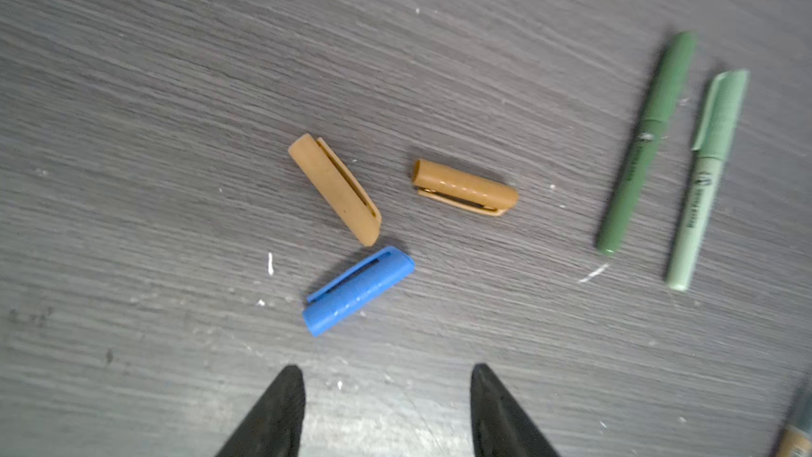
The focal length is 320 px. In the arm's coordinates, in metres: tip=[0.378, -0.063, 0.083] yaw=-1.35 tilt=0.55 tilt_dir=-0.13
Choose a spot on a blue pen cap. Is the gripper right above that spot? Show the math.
Blue pen cap: pixel (382, 270)
Spot straight below the gripper: (350, 316)
Error right in the picture ≈ 0.014 m
Error up in the picture ≈ 0.023 m
Picture right, in the arm's axes = (cos(yaw), sin(yaw)) = (cos(-1.35), sin(-1.35)) = (0.219, -0.976)
Picture up, in the arm's axes = (-sin(yaw), cos(yaw)) = (0.976, 0.219)
Move = error right × picture right + error up × picture up = 0.014 × (0.219, -0.976) + 0.023 × (0.976, 0.219) = (0.026, -0.009) m
New position = tip + move = (0.378, -0.063) + (0.026, -0.009) = (0.404, -0.072) m
Length of the move = √(0.026² + (-0.009)²) = 0.028 m
Lined up (within 0.02 m)? 0.028 ≥ 0.02, so no
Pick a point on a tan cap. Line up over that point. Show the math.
Tan cap: pixel (458, 188)
Spot straight below the gripper: (350, 316)
Error right in the picture ≈ 0.055 m
Error up in the picture ≈ 0.061 m
Picture right, in the arm's axes = (cos(yaw), sin(yaw)) = (cos(-1.35), sin(-1.35)) = (0.219, -0.976)
Picture up, in the arm's axes = (-sin(yaw), cos(yaw)) = (0.976, 0.219)
Move = error right × picture right + error up × picture up = 0.055 × (0.219, -0.976) + 0.061 × (0.976, 0.219) = (0.072, -0.040) m
New position = tip + move = (0.378, -0.063) + (0.072, -0.040) = (0.450, -0.103) m
Length of the move = √(0.072² + (-0.040)²) = 0.082 m
Lined up before the move (within 0.02 m)? 0.082 ≥ 0.02, so no
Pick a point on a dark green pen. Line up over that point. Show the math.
Dark green pen: pixel (677, 59)
Spot straight below the gripper: (350, 316)
Error right in the picture ≈ 0.199 m
Error up in the picture ≈ 0.138 m
Picture right, in the arm's axes = (cos(yaw), sin(yaw)) = (cos(-1.35), sin(-1.35)) = (0.219, -0.976)
Picture up, in the arm's axes = (-sin(yaw), cos(yaw)) = (0.976, 0.219)
Move = error right × picture right + error up × picture up = 0.199 × (0.219, -0.976) + 0.138 × (0.976, 0.219) = (0.178, -0.164) m
New position = tip + move = (0.378, -0.063) + (0.178, -0.164) = (0.556, -0.227) m
Length of the move = √(0.178² + (-0.164)²) = 0.242 m
Lined up before the move (within 0.02 m)? 0.242 ≥ 0.02, so no
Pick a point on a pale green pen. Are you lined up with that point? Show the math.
Pale green pen: pixel (718, 125)
Spot straight below the gripper: (350, 316)
Error right in the picture ≈ 0.235 m
Error up in the picture ≈ 0.102 m
Picture right, in the arm's axes = (cos(yaw), sin(yaw)) = (cos(-1.35), sin(-1.35)) = (0.219, -0.976)
Picture up, in the arm's axes = (-sin(yaw), cos(yaw)) = (0.976, 0.219)
Move = error right × picture right + error up × picture up = 0.235 × (0.219, -0.976) + 0.102 × (0.976, 0.219) = (0.151, -0.207) m
New position = tip + move = (0.378, -0.063) + (0.151, -0.207) = (0.529, -0.270) m
Length of the move = √(0.151² + (-0.207)²) = 0.256 m
Lined up (within 0.02 m)? 0.256 ≥ 0.02, so no
